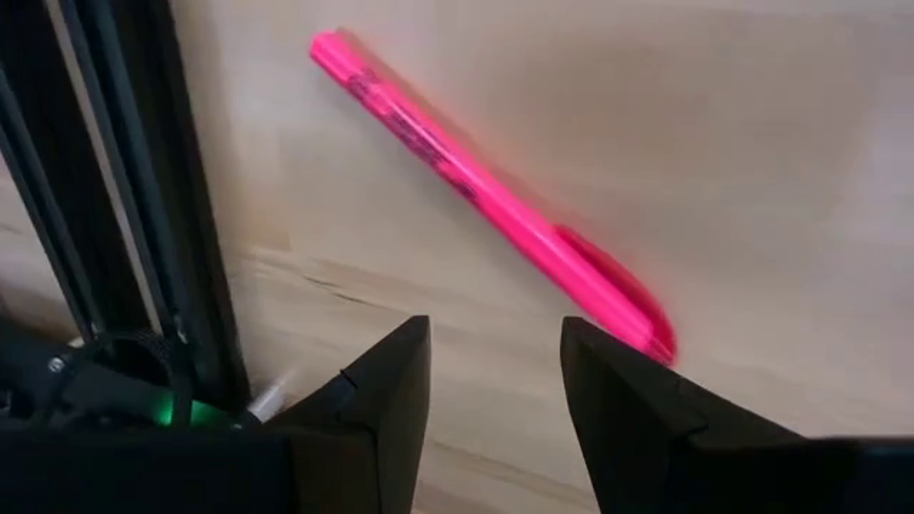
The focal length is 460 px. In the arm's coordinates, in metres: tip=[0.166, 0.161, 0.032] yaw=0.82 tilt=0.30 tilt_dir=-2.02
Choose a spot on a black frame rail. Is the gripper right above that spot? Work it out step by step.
Black frame rail: at (127, 186)
Going straight down, the gripper lands at: (529, 271)
Error right in the picture ~ -0.134 m
Error up in the picture ~ 0.022 m
Picture right, in the arm's axes = (cos(yaw), sin(yaw)) = (cos(0.82), sin(0.82)) = (0.682, 0.731)
Picture up, in the arm's axes = (-sin(yaw), cos(yaw)) = (-0.731, 0.682)
Move = error right * picture right + error up * picture up = -0.134 * (0.682, 0.731) + 0.022 * (-0.731, 0.682) = (-0.107, -0.083) m
Goal = tip + move = (0.166, 0.161) + (-0.107, -0.083) = (0.059, 0.078) m
Length of the move = sqrt((-0.107)**2 + (-0.083)**2) = 0.135 m
Lined up (within 0.02 m)? 0.135 >= 0.02, so no
